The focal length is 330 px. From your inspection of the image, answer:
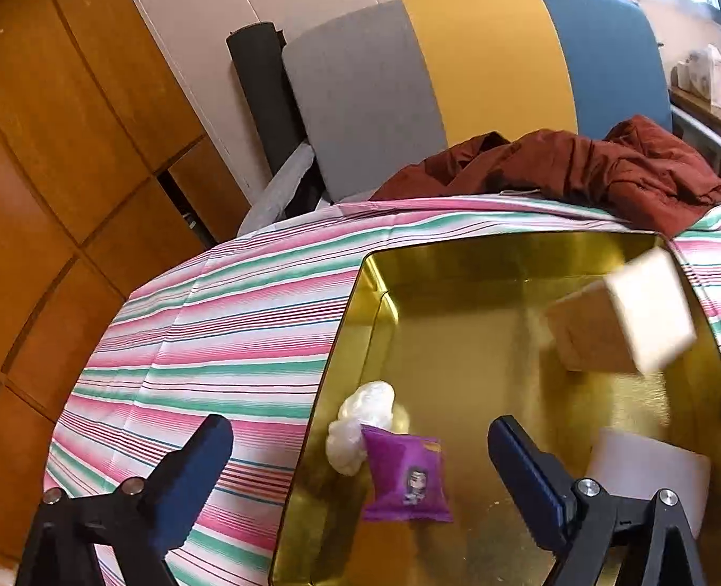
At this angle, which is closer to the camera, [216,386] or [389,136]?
[216,386]

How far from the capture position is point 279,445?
246 millimetres

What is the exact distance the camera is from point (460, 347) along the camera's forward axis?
0.25 metres

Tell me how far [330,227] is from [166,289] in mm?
349

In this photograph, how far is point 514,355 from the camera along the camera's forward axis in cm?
22.7

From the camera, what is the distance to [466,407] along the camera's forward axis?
21.4cm

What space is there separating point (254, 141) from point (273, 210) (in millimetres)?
725

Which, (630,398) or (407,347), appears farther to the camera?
(407,347)

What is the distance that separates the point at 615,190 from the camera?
0.26 meters

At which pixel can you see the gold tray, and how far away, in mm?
(361, 292), 272 mm

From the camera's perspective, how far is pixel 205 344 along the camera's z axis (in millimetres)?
377

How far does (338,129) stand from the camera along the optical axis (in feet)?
2.73

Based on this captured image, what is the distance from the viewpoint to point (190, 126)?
1.04 m

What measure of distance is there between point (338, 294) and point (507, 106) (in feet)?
2.33

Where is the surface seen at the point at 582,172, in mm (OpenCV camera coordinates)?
(250, -143, 288)

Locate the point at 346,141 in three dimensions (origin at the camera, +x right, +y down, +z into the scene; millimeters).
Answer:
(-37, -428, 848)

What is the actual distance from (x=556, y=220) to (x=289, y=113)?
0.88 m

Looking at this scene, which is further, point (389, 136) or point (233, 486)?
point (389, 136)
